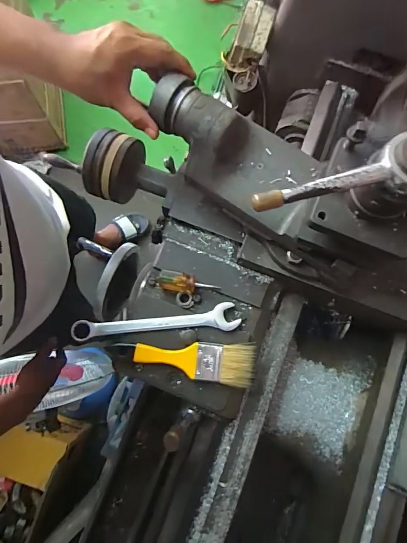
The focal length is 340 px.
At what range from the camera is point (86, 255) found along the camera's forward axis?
127.5cm

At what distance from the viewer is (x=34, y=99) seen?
1.213 metres

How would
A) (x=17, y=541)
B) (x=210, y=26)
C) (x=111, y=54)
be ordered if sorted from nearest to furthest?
1. (x=111, y=54)
2. (x=17, y=541)
3. (x=210, y=26)

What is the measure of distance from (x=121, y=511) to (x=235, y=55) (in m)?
0.876

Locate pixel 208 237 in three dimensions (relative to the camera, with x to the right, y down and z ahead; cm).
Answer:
(0.7, -5.0, 48.8)

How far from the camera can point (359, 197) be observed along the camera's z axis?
1.014ft

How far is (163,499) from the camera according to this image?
0.548m

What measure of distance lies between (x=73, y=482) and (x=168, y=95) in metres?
1.261

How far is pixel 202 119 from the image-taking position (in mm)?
369

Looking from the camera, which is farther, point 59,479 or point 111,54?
point 59,479

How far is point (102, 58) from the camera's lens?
35.4 cm

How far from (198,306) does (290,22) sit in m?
0.480

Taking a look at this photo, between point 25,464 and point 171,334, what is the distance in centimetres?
101.7

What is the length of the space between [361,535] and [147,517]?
0.337 meters

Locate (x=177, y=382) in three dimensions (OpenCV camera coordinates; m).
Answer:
(-0.035, 0.148, 0.448)

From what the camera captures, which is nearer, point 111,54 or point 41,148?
point 111,54

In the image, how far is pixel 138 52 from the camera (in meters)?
0.353

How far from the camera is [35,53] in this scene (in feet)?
1.163

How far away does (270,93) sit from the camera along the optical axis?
2.091 feet

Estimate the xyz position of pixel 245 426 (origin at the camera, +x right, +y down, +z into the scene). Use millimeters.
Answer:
(58, 215, 469)

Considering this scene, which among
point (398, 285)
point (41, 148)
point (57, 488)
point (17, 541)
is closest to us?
point (398, 285)

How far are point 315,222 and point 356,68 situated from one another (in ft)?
1.274

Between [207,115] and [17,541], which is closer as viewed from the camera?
[207,115]
